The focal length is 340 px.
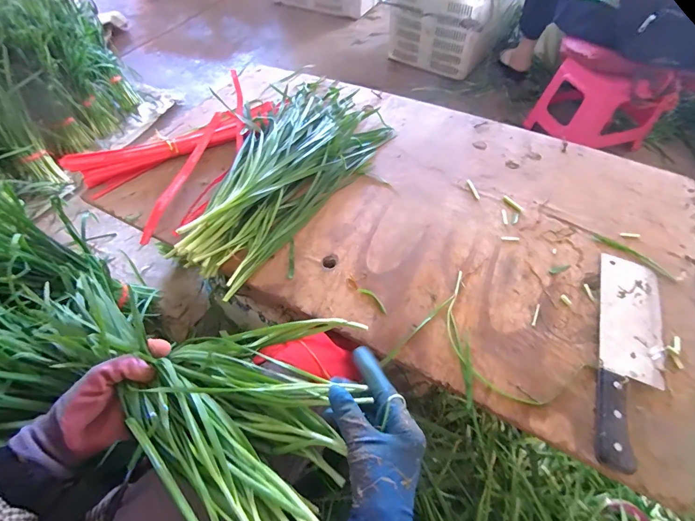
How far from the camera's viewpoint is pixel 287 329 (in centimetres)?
40.8

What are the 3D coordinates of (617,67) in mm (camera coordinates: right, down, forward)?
(801, -576, 1012)

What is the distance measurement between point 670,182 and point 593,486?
561 millimetres

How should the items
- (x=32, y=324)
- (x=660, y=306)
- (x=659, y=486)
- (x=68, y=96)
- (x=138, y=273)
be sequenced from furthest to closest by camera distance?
(x=68, y=96), (x=138, y=273), (x=32, y=324), (x=660, y=306), (x=659, y=486)

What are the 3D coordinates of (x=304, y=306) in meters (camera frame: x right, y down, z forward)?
(-0.057, 0.061, 0.447)

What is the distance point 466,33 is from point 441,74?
19.4 centimetres

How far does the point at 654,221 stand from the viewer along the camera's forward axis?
52.4 cm

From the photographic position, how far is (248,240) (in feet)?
1.596

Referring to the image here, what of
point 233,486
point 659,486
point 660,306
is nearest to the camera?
point 233,486

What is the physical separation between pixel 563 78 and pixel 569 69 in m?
0.030

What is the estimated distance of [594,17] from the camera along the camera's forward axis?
1030 millimetres

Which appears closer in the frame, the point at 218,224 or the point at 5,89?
the point at 218,224

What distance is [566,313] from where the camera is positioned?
43.6 cm

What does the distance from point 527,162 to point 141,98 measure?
160.0cm

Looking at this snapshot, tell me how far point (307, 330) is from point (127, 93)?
1.560m

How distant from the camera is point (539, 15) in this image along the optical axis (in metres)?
1.264

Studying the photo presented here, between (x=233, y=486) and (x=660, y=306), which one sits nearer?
(x=233, y=486)

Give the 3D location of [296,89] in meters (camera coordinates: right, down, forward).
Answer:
(-0.112, -0.372, 0.728)

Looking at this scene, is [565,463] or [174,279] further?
[174,279]

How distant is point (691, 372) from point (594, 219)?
0.226m

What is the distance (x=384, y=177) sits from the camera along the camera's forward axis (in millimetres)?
573

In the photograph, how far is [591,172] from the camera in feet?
1.911

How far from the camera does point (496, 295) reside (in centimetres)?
45.2
